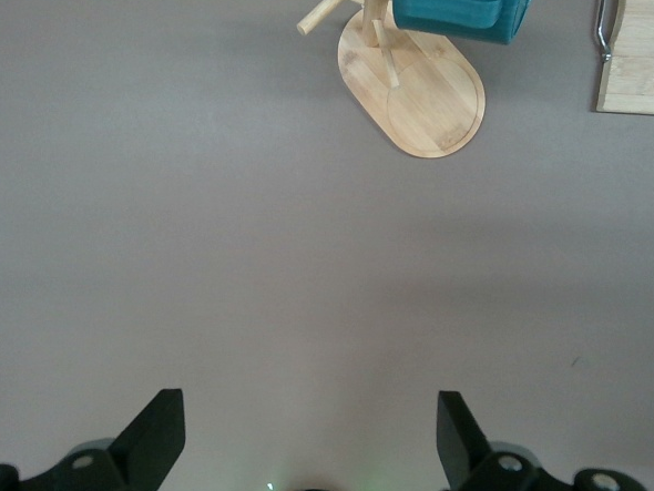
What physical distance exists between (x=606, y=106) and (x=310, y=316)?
49.0cm

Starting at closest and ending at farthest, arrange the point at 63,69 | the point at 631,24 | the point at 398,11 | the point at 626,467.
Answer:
the point at 398,11 < the point at 631,24 < the point at 63,69 < the point at 626,467

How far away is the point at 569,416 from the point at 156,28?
0.818 metres

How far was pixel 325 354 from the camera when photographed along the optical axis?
64.8cm

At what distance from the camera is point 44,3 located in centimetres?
57.5

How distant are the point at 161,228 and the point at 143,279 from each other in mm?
84

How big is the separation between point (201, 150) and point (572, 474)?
75.8cm

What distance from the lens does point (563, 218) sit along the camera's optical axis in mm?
591

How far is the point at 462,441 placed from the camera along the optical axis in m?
0.116

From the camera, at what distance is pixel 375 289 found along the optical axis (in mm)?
625

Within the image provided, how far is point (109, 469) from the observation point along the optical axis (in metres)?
0.103

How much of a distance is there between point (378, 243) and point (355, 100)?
197mm

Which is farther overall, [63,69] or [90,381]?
[90,381]

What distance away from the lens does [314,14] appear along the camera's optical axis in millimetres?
318

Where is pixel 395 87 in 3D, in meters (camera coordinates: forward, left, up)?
(0.438, -0.070, 0.162)

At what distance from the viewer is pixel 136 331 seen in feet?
2.155

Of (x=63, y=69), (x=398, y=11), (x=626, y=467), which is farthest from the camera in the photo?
(x=626, y=467)

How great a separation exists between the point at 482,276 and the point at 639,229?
22.5 cm

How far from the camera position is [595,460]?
2.160ft

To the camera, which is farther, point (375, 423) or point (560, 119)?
point (375, 423)

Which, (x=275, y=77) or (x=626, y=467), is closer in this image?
(x=275, y=77)

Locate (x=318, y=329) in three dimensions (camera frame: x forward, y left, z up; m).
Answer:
(0.641, 0.012, -0.126)

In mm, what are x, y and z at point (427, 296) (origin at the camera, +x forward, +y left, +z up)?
(622, -146, -74)
